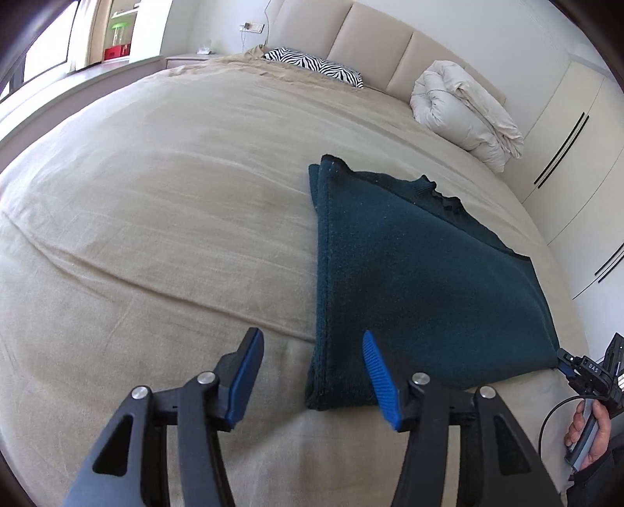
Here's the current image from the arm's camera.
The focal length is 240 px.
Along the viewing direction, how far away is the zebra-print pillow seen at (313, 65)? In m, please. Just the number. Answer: 1.010
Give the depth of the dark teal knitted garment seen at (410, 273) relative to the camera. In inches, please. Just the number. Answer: 7.9
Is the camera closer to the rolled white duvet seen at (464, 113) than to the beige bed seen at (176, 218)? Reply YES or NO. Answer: NO
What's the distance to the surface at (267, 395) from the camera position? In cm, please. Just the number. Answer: 11.7
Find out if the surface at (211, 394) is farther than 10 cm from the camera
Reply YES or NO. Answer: NO
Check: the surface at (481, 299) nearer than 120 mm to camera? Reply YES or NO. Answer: NO
